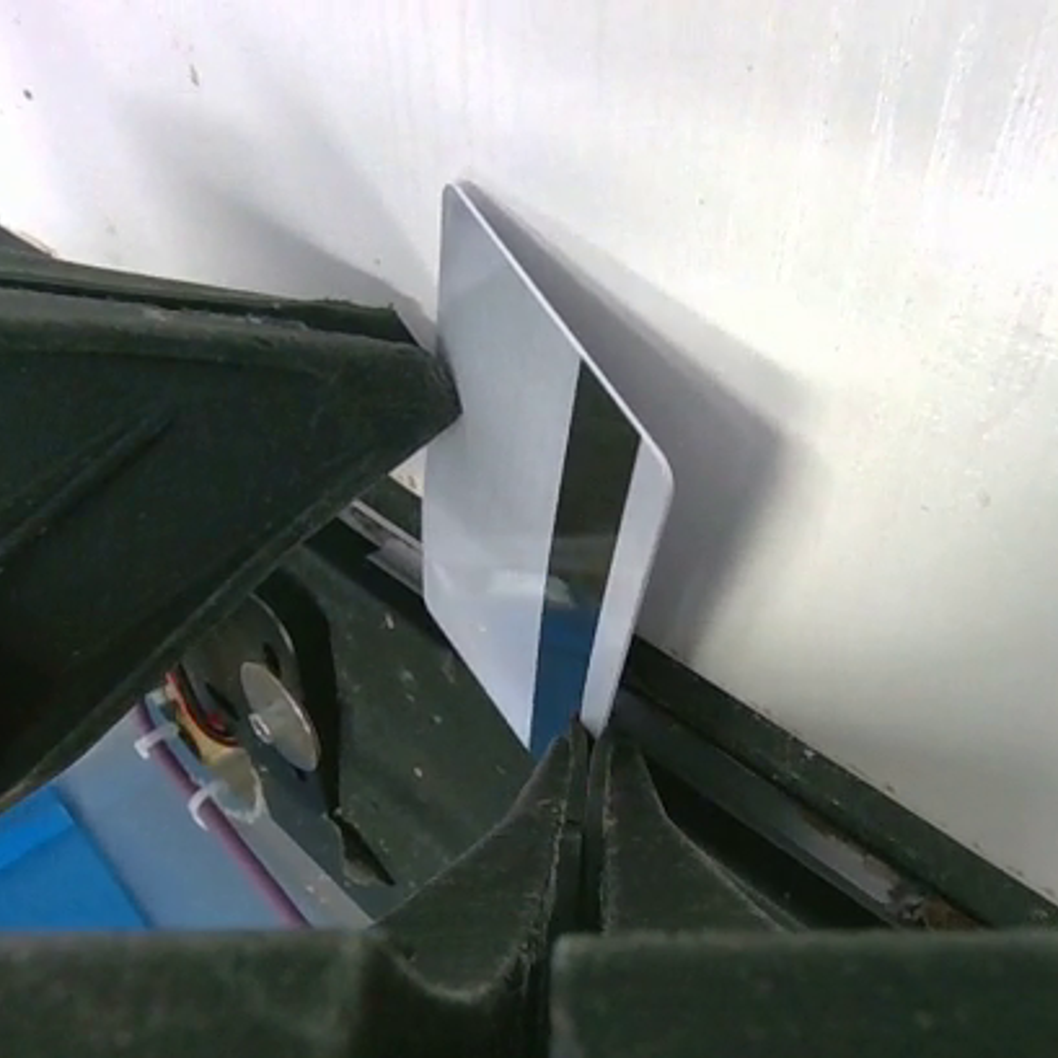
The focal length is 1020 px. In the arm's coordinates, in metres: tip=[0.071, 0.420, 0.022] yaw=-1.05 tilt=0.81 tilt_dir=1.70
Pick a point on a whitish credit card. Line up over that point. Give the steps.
Whitish credit card: at (547, 479)
Spot straight below the gripper: (640, 731)
Error right in the image ~ -0.008 m
Error up in the image ~ 0.043 m
Image right, in the arm's axes = (cos(yaw), sin(yaw)) = (cos(-1.05), sin(-1.05)) = (0.498, -0.867)
Image up, in the arm's axes = (-sin(yaw), cos(yaw)) = (0.867, 0.498)
Move = error right * image right + error up * image up = -0.008 * (0.498, -0.867) + 0.043 * (0.867, 0.498) = (0.033, 0.028) m
New position = tip + move = (0.071, 0.420) + (0.033, 0.028) = (0.104, 0.448) m
Distance to move = sqrt(0.033**2 + 0.028**2) = 0.043 m
Lined up before the move (within 0.02 m)? 0.043 >= 0.02, so no
